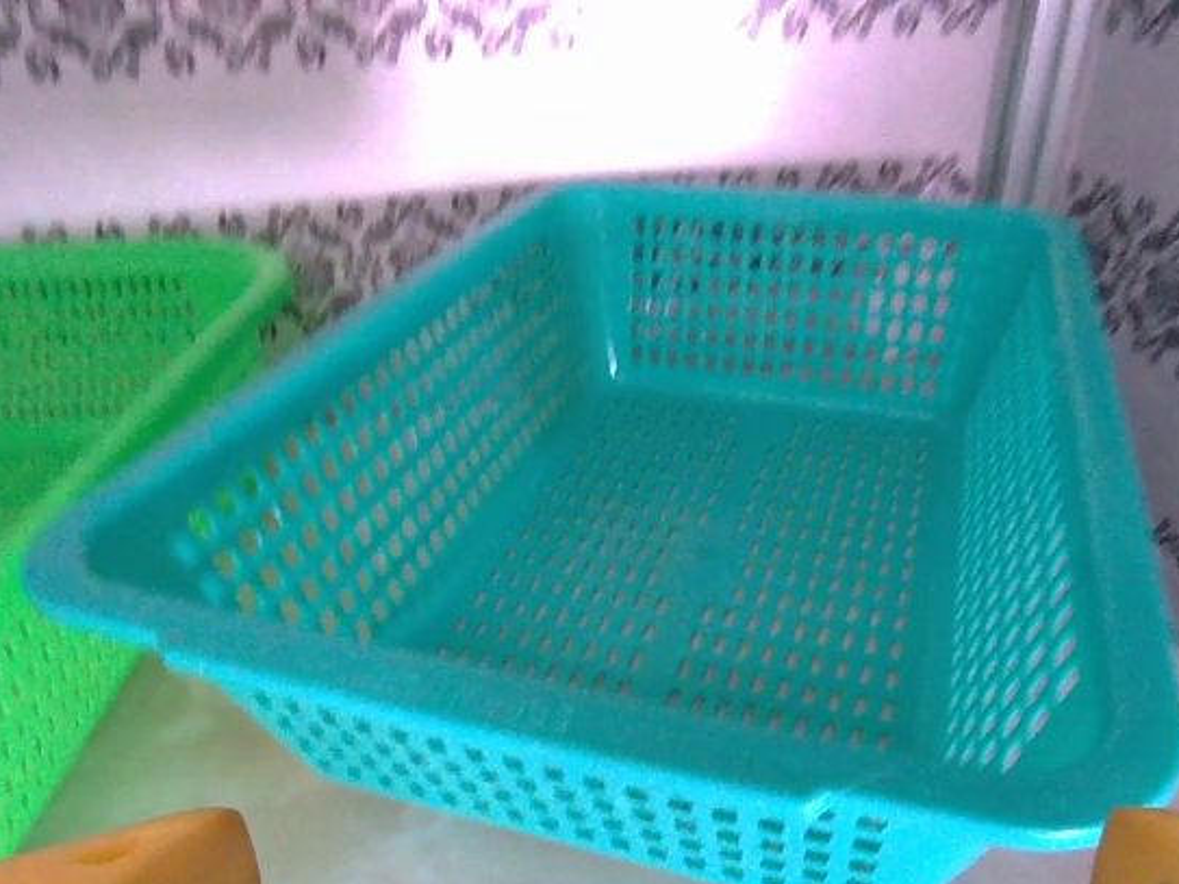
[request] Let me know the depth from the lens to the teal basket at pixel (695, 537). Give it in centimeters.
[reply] 37.0 centimeters from the camera.
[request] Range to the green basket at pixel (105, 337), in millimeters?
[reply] Somewhere near 426 millimeters.
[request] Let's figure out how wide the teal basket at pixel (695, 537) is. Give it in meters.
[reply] Approximately 0.260 meters.
